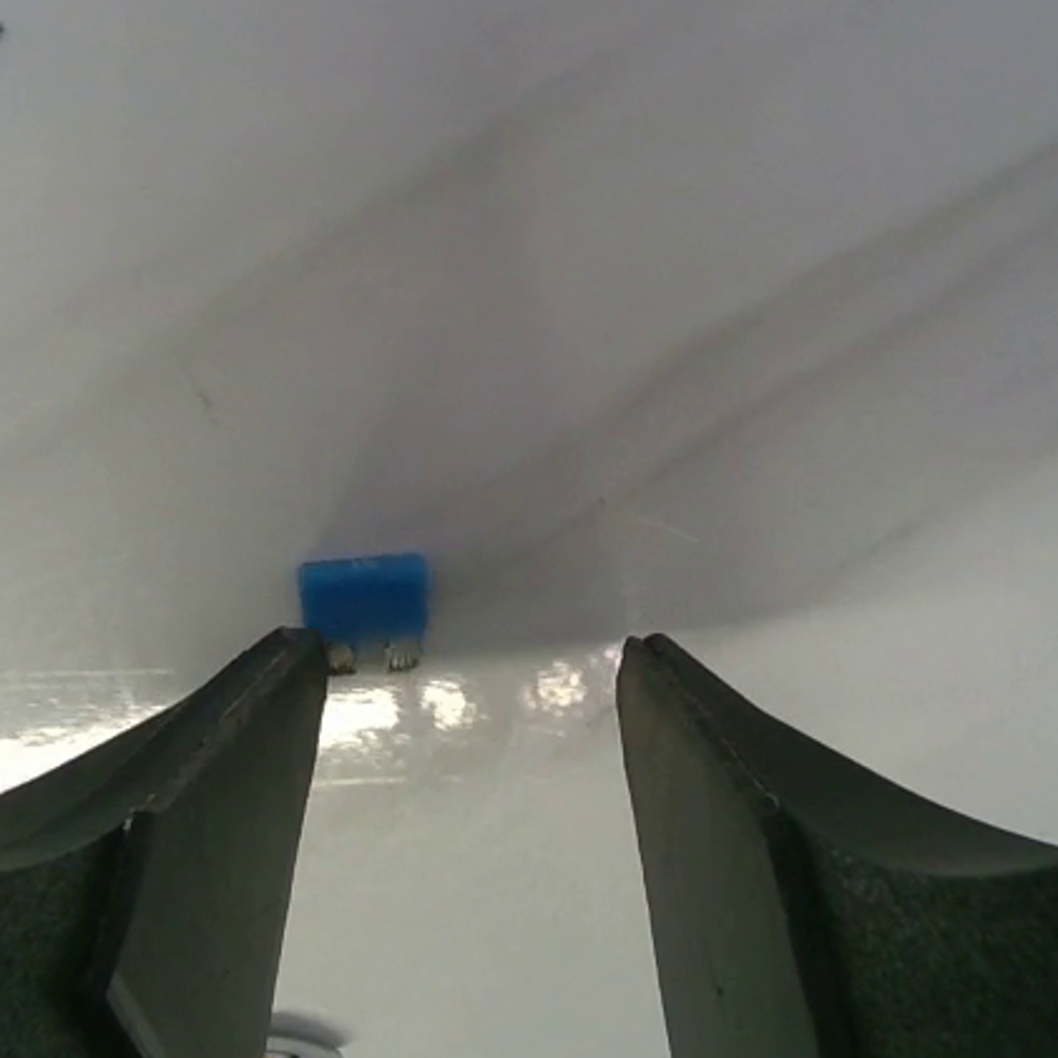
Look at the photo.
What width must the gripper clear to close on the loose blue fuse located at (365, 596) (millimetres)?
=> approx. 19 mm
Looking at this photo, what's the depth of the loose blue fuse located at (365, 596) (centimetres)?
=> approx. 15 cm
